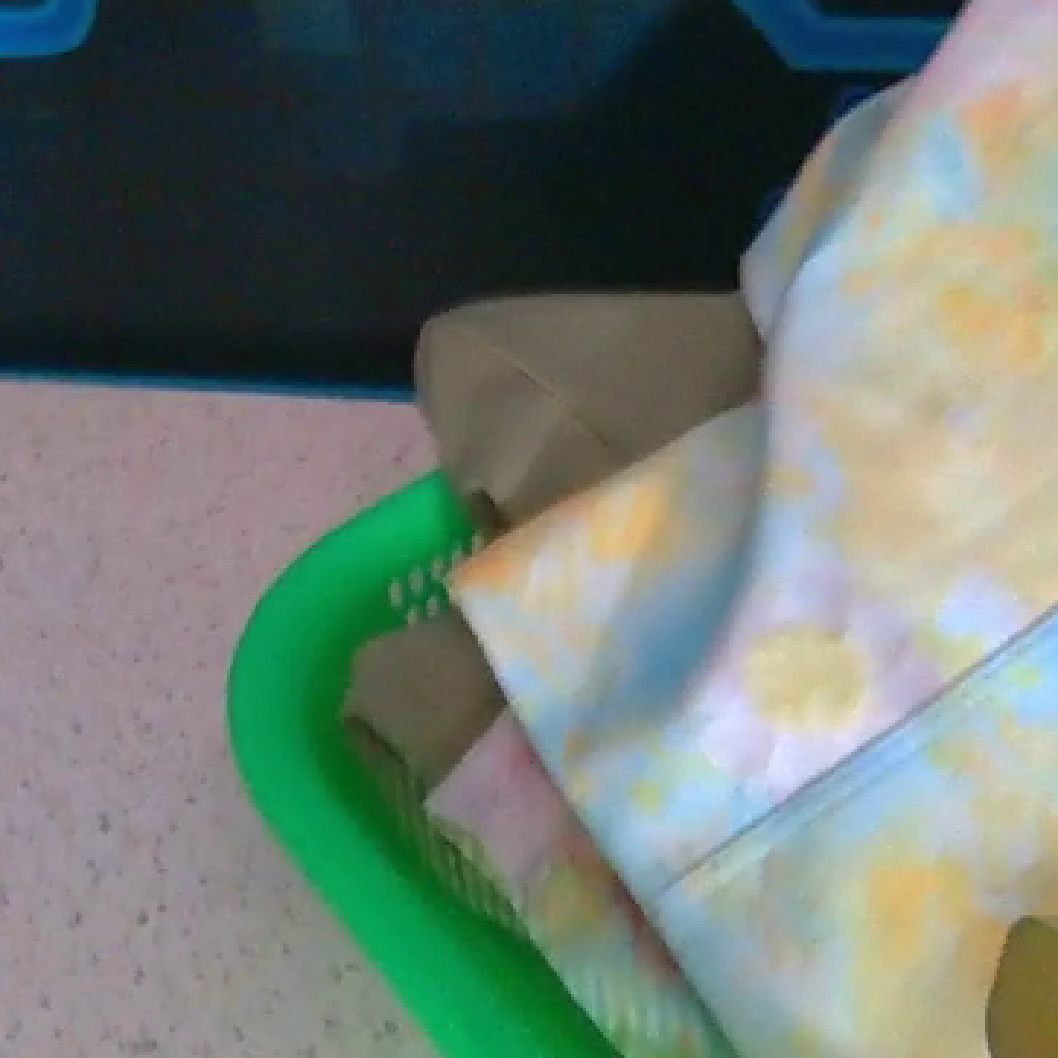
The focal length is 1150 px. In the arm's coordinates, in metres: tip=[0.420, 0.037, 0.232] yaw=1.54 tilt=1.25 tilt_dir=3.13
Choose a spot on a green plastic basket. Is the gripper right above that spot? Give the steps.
Green plastic basket: at (491, 1001)
Spot straight below the gripper: below the image
Offset right in the image ≈ 0.008 m
Offset up in the image ≈ 0.057 m
Image right, in the arm's axes = (cos(yaw), sin(yaw)) = (cos(1.54), sin(1.54)) = (0.031, 1.000)
Image up, in the arm's axes = (-sin(yaw), cos(yaw)) = (-1.000, 0.031)
Move = offset right * image right + offset up * image up = 0.008 * (0.031, 1.000) + 0.057 * (-1.000, 0.031) = (-0.057, 0.010) m
New position = tip + move = (0.420, 0.037) + (-0.057, 0.010) = (0.363, 0.047) m
Length of the move = sqrt((-0.057)^2 + 0.010^2) = 0.058 m
Lined up (within 0.02 m)? 0.058 >= 0.02, so no
